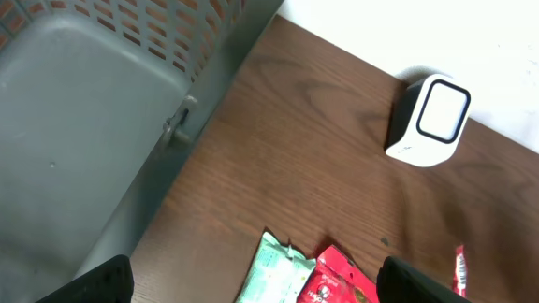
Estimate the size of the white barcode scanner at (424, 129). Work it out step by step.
Actual size ≈ 14.1 cm
Edge pixels: (411, 164), (445, 76)
Size in the image = √((445 - 411)² + (164 - 76)²) = 94 px
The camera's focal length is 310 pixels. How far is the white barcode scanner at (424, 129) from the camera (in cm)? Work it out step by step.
Distance from the camera = focal length × actual size / size in the image = 310 × 14.1 / 94 = 46.5 cm
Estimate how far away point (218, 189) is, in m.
0.425
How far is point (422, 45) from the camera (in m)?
0.451
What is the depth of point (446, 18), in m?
0.399
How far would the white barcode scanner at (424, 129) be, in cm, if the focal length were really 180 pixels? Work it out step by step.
Distance from the camera = focal length × actual size / size in the image = 180 × 14.1 / 94 = 27.0 cm
